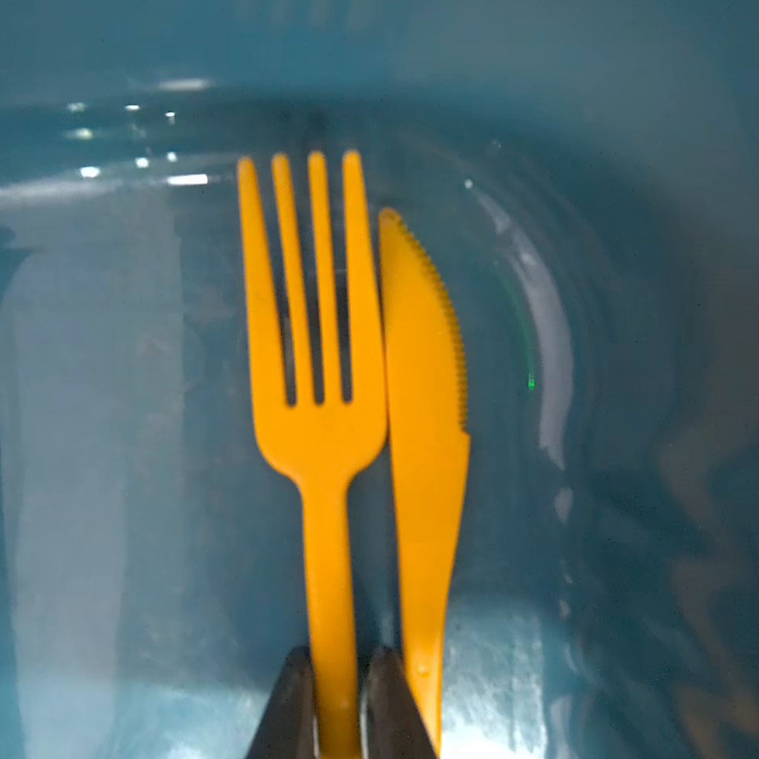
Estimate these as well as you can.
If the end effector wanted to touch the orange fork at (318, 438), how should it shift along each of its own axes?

4 mm left / 41 mm up / 12 mm forward

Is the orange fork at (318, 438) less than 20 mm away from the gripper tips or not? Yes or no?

no

